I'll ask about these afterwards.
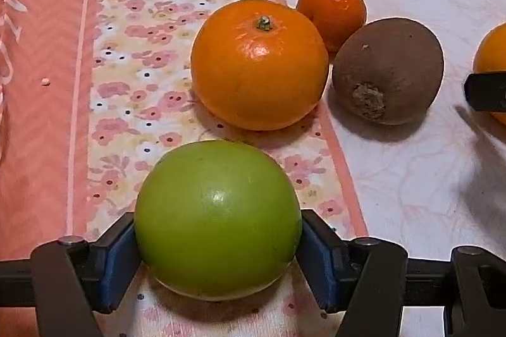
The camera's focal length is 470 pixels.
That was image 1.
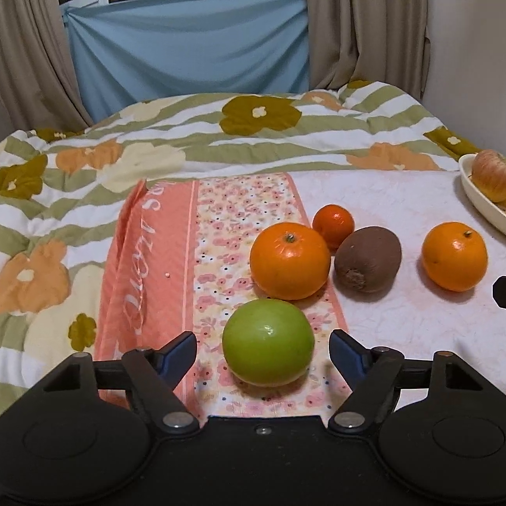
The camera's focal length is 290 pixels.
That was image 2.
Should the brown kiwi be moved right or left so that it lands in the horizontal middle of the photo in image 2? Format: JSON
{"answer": "left"}
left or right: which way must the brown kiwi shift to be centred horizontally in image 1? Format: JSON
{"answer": "left"}
